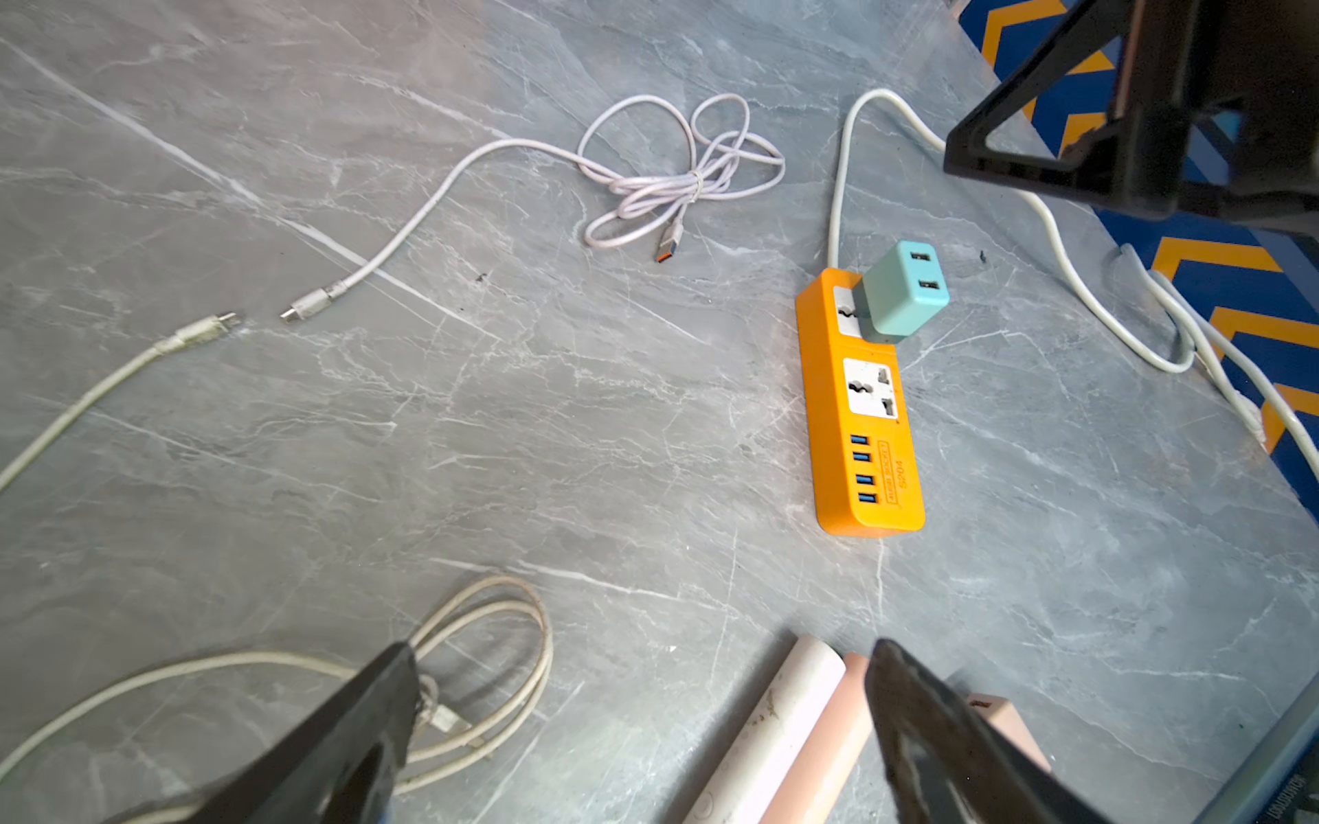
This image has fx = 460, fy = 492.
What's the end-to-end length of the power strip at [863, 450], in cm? 16.0 cm, roughly.
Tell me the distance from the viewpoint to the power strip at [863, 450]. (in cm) That's 26.4 cm.
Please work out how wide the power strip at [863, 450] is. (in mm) Close to 57 mm.
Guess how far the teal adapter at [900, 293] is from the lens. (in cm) The teal adapter at [900, 293] sits about 25.9 cm away.
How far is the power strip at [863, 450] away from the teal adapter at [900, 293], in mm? Roughly 85 mm.
